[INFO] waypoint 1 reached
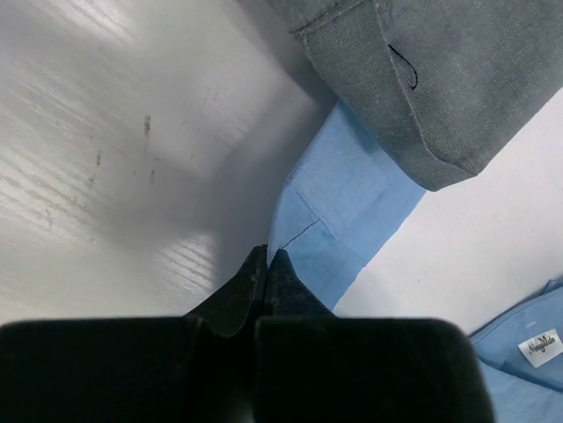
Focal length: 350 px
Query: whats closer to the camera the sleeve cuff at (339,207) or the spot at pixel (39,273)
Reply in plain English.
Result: Looks like the spot at pixel (39,273).
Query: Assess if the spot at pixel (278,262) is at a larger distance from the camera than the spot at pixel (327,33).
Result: yes
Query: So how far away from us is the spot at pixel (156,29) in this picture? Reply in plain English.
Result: It's roughly 121 millimeters from the lens.
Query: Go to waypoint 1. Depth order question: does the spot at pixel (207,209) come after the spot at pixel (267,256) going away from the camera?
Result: yes
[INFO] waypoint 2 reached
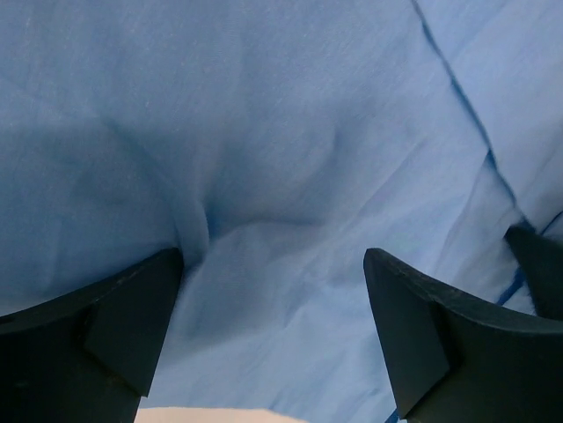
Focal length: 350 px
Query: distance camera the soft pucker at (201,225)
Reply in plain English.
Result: 135 millimeters.
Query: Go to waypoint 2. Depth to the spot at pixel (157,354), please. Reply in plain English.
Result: That's 126 millimeters.
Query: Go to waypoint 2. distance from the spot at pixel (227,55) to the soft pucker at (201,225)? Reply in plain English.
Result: Approximately 63 millimeters.
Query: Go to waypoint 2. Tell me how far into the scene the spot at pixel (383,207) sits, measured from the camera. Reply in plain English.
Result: Estimated at 176 millimeters.
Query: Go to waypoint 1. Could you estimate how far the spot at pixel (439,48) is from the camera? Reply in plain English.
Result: 98 millimeters or so.
